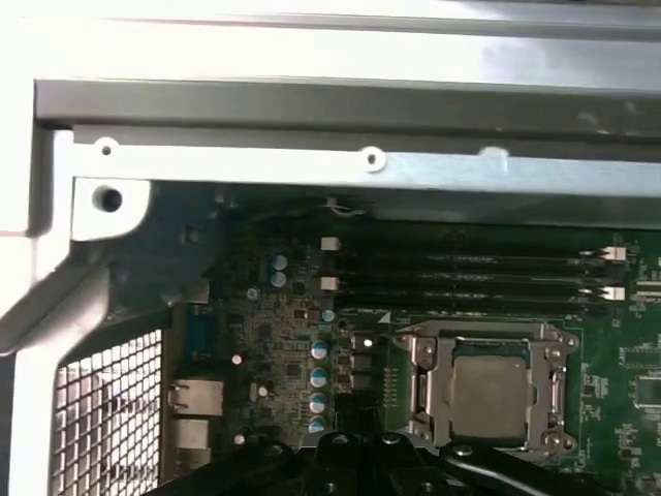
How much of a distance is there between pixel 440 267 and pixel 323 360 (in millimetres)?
81

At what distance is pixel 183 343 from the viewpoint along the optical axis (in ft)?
0.686

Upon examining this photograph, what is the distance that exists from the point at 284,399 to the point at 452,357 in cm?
9.4

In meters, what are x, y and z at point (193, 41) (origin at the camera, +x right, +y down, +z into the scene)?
(-0.083, -0.130, 0.250)

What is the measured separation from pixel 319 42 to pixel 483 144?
8.18 inches

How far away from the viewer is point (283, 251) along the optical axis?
0.225m

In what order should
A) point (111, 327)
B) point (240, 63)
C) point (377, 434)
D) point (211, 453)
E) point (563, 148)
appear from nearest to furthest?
point (563, 148) < point (377, 434) < point (111, 327) < point (211, 453) < point (240, 63)

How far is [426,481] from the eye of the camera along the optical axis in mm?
91

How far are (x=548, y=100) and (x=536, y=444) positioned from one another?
20.7cm

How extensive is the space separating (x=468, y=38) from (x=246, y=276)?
197 millimetres

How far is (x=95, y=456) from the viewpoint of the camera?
13.5 centimetres

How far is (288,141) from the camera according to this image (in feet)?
0.252

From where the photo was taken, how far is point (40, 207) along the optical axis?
3.08 inches

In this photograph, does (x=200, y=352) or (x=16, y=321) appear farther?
(x=200, y=352)

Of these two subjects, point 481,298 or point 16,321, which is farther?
point 481,298

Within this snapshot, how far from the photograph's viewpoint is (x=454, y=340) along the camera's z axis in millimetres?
218

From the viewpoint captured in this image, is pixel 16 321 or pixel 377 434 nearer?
pixel 16 321

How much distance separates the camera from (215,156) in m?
0.077

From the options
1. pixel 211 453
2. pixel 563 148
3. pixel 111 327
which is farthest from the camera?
pixel 211 453

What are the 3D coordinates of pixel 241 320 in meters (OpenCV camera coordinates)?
(-0.047, 0.037, 0.224)

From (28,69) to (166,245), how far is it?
0.058m

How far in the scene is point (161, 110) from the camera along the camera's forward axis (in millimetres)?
76

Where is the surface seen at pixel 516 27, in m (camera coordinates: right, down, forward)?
(0.117, -0.139, 0.251)
